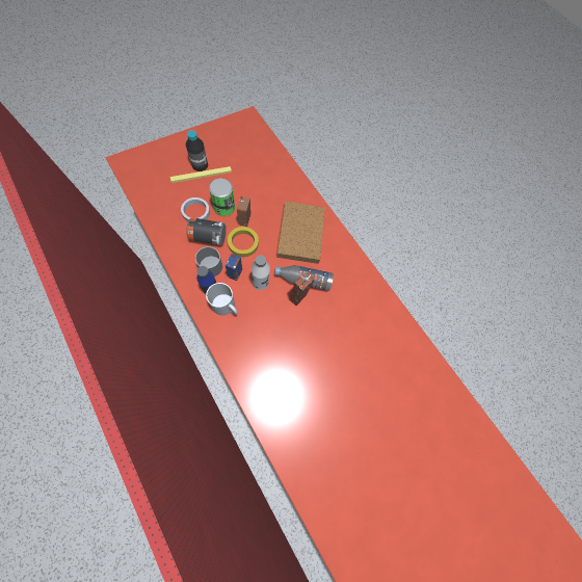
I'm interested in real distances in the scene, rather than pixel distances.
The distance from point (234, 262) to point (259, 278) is 4 inches.
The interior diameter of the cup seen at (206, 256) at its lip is 3 inches.
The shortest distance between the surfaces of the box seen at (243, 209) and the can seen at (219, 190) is 1 inch.
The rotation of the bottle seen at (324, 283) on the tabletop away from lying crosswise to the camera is 10°.
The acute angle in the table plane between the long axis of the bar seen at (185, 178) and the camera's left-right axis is 18°.
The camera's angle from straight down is 21°.
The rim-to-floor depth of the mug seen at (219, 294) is 4 inches.
